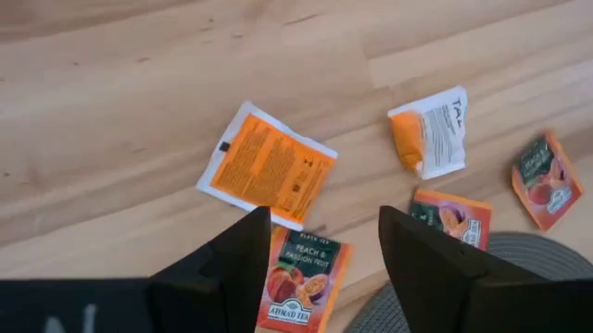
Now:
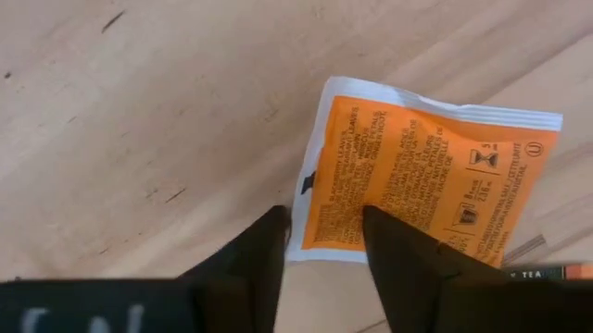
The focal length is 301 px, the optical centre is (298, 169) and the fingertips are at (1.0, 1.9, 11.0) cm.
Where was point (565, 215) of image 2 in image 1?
[335, 217]
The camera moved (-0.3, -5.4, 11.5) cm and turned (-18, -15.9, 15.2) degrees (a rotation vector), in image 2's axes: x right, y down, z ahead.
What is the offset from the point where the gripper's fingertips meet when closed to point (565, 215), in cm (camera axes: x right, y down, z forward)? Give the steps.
In image 1: (335, 217)
Lens distortion: small
Corrected for the turn = (335, 217) rotated by (18, 15.9, -15.2) degrees = (425, 98)
Parallax in x = 425 - 565 = -140 px
Pixels from centre = 425 - 298 = 127 px
Depth = (focal length × move right - pixels from centre × move ahead) / parallax = (301 × (-0.3) - 127 × 11.5) / (-140) = (-90.3 - 1460.5) / (-140) = -1550.8 / (-140) = 11.1 cm
Right of the camera ≈ 10.0 cm
Down from the camera ≈ 1.8 cm
From the fingertips = (right, down, depth) - fingertips = (10.0, 1.8, 11.1) - (1.0, 1.9, 11.0) = (9.0, -0.1, 0.1) cm
Between the fingers? no
